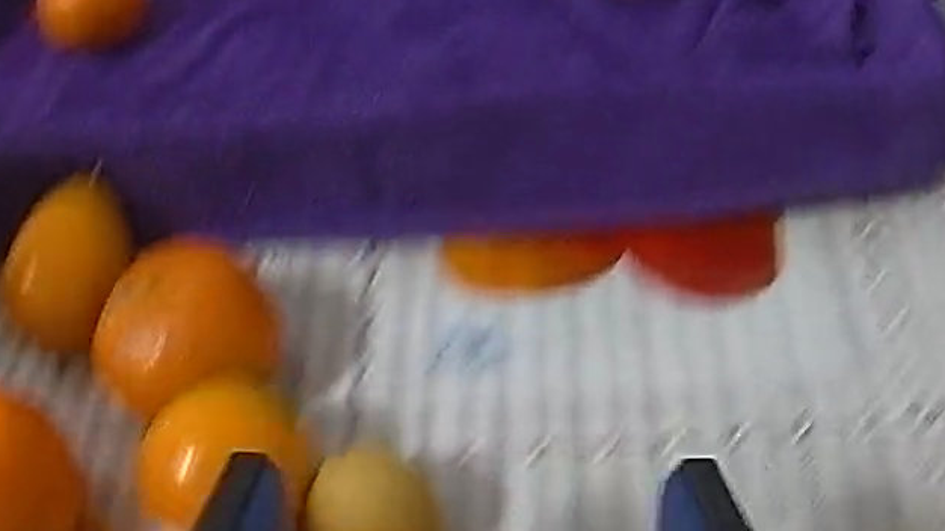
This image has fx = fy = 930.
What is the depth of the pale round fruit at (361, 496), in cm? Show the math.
Actual size ~ 2.4 cm
Edge pixels: (309, 490), (440, 506)
Apparent size = sqrt((440 - 309)**2 + (506 - 490)**2) = 132 px
Depth = focal length * actual size / apparent size = 930 * 2.4 / 132 = 16.9 cm
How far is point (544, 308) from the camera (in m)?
0.214
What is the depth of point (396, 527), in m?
0.161
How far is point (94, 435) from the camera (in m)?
0.203
